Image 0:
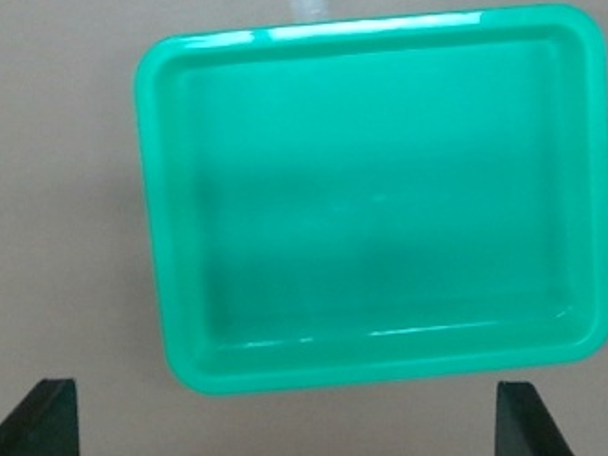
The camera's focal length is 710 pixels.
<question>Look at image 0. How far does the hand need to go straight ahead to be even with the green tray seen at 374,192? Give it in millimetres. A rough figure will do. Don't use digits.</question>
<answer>Three hundred sixty-seven millimetres</answer>
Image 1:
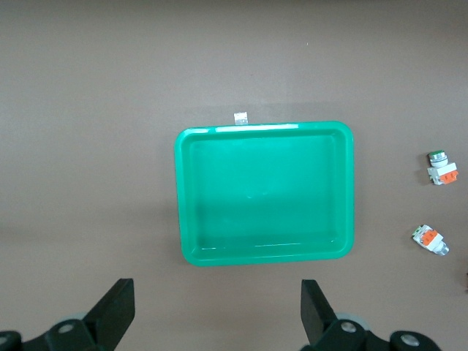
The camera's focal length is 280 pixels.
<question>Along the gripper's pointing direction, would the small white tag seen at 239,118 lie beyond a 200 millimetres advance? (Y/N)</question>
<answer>Y</answer>
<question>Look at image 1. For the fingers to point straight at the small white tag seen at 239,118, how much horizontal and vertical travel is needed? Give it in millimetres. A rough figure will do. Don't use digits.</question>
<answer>Right sixteen millimetres; up one hundred forty-four millimetres</answer>
